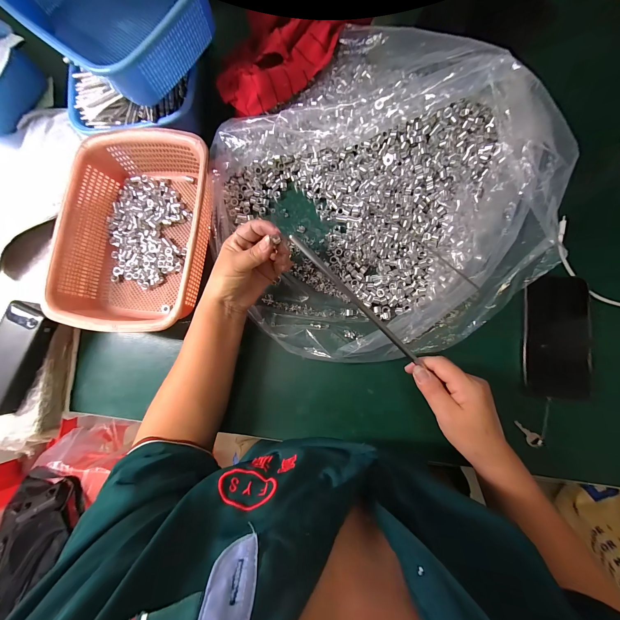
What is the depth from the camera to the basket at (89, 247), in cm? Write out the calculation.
Edges: (130, 129), (130, 333)
True size across the view ≈ 30.8 cm
Apparent size = 333 − 129 = 204 px
Focal length ≈ 260 px
Distance = focal length × true size / apparent size = 260 × 30.8 / 204 = 39.3 cm
